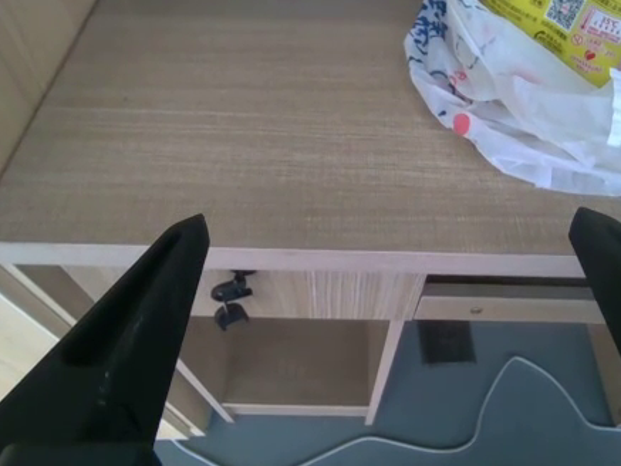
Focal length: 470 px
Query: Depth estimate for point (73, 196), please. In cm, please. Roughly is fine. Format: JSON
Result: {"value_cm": 32}
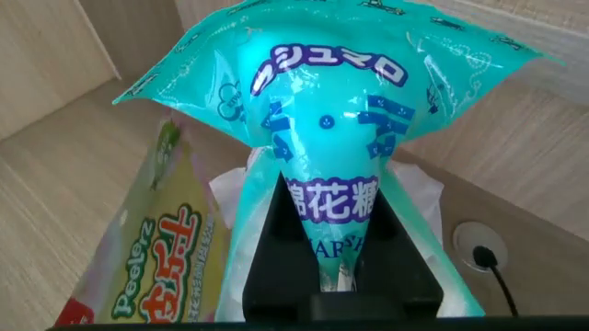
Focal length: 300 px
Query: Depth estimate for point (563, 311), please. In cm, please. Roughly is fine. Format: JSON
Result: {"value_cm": 32}
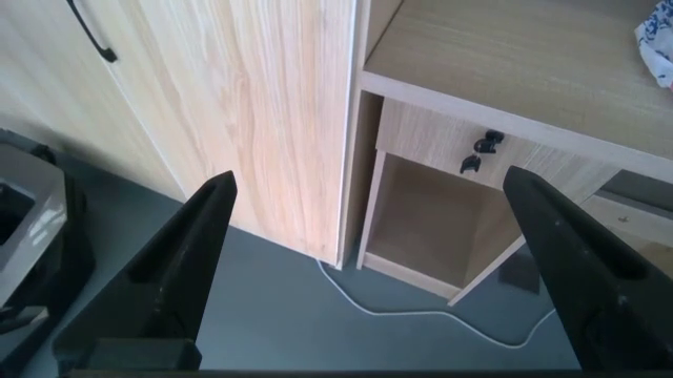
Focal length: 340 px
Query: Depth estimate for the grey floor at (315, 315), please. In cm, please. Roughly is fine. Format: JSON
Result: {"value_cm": 89}
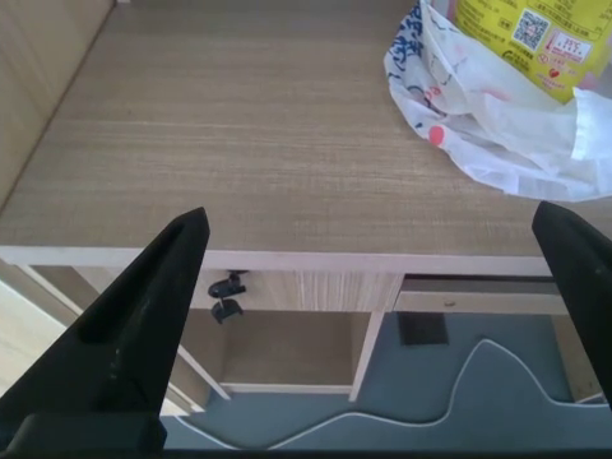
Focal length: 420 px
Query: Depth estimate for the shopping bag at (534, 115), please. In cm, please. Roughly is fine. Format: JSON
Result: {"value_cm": 24}
